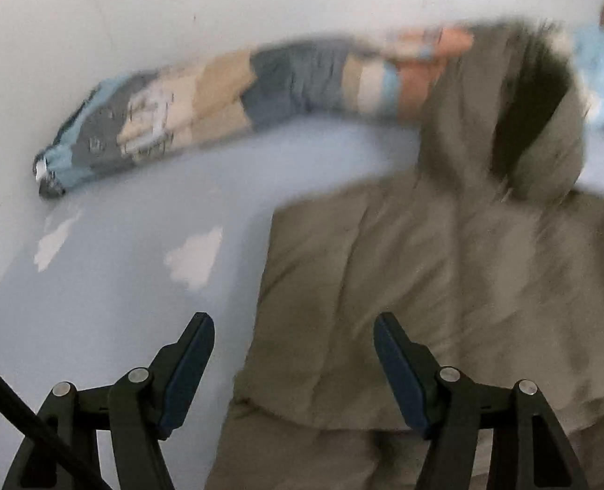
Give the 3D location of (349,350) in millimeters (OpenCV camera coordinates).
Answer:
(27, 59, 153)

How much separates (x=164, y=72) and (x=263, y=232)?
658 millimetres

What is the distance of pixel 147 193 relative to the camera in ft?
1.473

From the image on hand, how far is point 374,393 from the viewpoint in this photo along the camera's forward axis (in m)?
0.133

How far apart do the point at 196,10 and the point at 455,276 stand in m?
1.045

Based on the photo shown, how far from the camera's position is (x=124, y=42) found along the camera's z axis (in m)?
0.716

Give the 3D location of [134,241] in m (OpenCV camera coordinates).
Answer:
(-0.240, -0.005, 0.364)

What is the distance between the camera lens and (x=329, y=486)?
12.1 cm

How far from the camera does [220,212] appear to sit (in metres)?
0.369

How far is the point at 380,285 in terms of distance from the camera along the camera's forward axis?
17.2 cm

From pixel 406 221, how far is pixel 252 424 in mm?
175

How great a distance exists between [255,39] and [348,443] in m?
1.026

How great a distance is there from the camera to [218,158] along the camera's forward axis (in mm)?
473

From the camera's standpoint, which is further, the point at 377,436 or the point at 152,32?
the point at 152,32

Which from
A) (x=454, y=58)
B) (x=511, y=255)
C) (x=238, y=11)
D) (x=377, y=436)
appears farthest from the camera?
(x=238, y=11)

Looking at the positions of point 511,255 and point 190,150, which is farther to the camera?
point 190,150

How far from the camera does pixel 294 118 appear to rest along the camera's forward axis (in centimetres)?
52.4

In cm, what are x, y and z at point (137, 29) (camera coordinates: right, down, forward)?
(-58.5, -77.7, 68.9)

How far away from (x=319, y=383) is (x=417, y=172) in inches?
10.34

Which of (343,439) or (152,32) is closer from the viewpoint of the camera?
(343,439)

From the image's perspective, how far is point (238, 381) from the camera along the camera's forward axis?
0.568ft

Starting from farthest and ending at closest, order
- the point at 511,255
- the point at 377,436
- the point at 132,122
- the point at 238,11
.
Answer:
1. the point at 238,11
2. the point at 132,122
3. the point at 511,255
4. the point at 377,436

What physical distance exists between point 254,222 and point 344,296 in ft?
0.643
